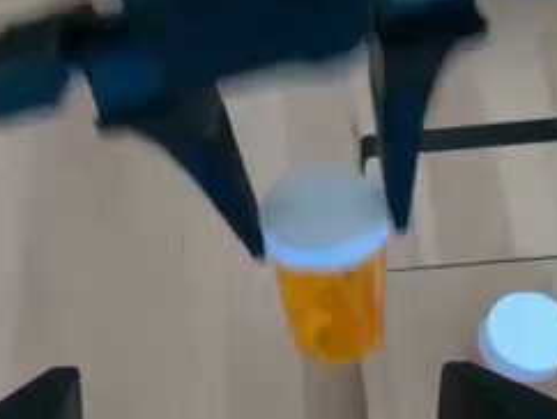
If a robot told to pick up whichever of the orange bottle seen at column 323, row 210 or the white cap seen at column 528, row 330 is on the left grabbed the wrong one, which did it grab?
the white cap
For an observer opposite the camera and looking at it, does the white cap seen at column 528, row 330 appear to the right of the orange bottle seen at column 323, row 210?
no
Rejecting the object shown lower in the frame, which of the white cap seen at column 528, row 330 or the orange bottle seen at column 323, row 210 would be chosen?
the orange bottle
